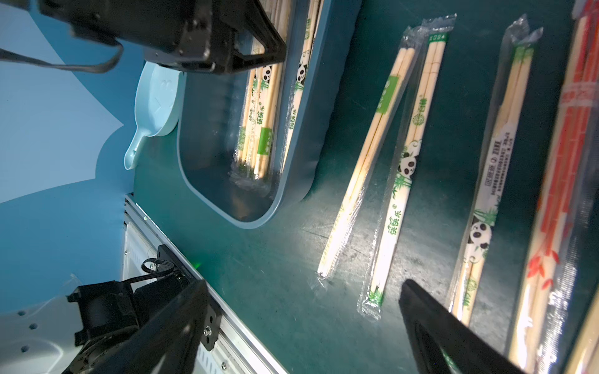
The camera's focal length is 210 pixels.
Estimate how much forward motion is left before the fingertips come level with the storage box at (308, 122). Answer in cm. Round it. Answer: Along the tool axis, the storage box at (308, 122) sits beyond the tool tip by 9 centimetres.
